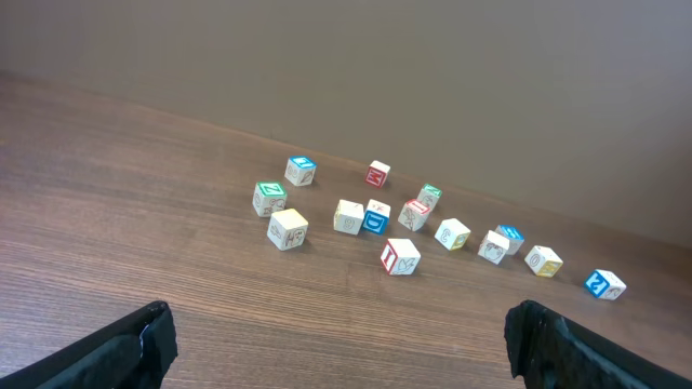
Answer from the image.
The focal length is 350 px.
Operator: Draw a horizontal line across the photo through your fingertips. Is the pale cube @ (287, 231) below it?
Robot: no
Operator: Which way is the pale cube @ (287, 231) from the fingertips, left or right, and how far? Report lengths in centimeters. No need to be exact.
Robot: left 6 centimeters
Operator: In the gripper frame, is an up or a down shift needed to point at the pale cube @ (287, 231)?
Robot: down
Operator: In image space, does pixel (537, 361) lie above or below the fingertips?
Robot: below
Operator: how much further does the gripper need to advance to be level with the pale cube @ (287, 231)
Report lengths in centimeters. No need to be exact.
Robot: about 24 centimeters
